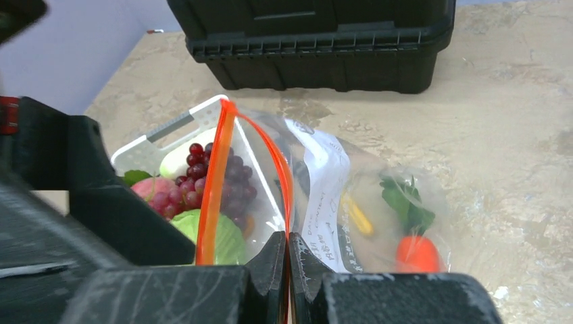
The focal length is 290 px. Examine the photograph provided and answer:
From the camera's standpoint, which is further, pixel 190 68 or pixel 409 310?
pixel 190 68

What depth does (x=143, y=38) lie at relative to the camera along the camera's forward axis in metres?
0.829

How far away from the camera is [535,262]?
0.305 metres

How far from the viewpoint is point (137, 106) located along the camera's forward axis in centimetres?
66.2

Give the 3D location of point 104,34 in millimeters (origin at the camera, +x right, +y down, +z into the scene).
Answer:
(-486, -342, 752)

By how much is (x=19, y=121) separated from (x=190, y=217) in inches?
7.07

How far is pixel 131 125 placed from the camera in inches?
24.87

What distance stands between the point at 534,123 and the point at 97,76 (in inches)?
36.09

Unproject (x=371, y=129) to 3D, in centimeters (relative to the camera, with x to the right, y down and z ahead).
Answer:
(12.2, -5.5, 45.0)

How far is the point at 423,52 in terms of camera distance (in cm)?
37.0

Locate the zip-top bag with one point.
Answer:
(324, 196)

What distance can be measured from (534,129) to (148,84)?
747 millimetres

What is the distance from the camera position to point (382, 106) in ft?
1.528

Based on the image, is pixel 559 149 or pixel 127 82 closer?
pixel 559 149

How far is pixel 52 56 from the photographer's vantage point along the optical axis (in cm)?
65.4

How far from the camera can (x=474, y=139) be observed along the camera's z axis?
39.5 cm

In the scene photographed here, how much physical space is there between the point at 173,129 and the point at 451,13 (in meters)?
0.421

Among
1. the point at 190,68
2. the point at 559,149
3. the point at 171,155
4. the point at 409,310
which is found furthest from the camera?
the point at 190,68
